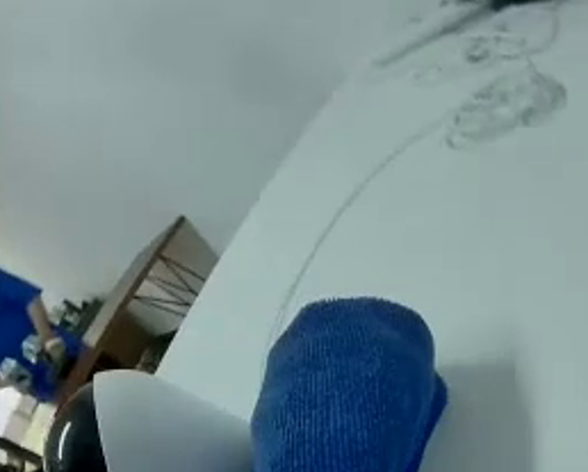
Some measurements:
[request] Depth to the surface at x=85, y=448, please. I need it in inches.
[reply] Maybe 4.0 inches.
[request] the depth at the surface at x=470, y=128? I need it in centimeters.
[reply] Estimated at 27.3 centimeters.
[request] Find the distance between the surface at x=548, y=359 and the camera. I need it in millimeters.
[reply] Roughly 103 millimeters from the viewpoint.
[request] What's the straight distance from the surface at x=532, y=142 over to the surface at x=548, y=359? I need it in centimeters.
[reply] Around 16.3 centimeters.
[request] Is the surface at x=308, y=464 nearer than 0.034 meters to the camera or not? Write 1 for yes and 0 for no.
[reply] 0
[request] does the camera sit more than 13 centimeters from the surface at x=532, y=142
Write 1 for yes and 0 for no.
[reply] 1
